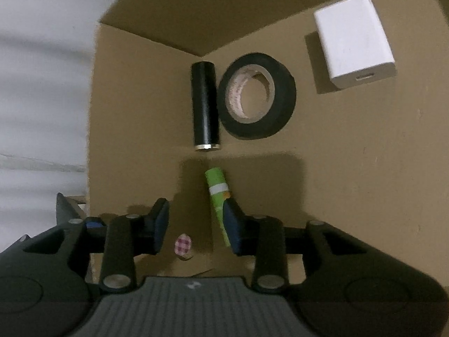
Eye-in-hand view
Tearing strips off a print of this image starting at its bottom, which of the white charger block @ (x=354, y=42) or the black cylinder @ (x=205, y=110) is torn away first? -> the black cylinder
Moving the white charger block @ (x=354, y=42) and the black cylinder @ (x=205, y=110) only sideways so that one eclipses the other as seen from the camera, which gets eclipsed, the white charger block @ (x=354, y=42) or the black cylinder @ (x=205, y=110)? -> the black cylinder
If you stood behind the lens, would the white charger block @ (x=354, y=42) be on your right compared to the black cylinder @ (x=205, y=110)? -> yes
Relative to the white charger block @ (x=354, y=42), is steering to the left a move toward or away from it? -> away from
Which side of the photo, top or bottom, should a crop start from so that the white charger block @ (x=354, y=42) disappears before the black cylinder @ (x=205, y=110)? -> top
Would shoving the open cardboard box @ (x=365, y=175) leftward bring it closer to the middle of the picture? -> yes
